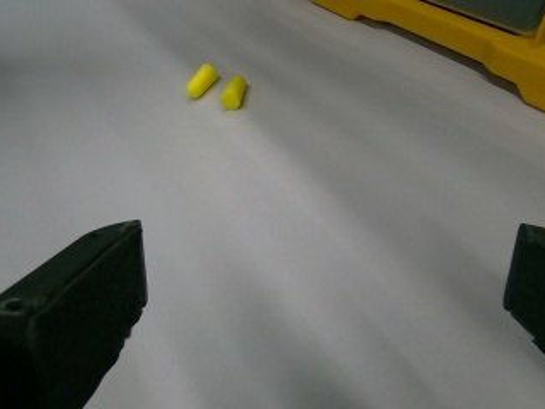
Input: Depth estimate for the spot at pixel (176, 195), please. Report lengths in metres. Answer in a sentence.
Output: The distance between the lens and the spot at pixel (176, 195) is 0.20 m.
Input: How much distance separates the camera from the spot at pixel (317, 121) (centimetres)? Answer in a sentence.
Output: The range from the camera to the spot at pixel (317, 121) is 21 cm.
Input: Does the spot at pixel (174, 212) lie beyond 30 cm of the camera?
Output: no
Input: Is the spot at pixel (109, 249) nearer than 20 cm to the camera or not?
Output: yes
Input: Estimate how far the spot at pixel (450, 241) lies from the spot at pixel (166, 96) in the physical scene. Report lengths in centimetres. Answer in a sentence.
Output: The spot at pixel (166, 96) and the spot at pixel (450, 241) sit about 20 cm from each other.
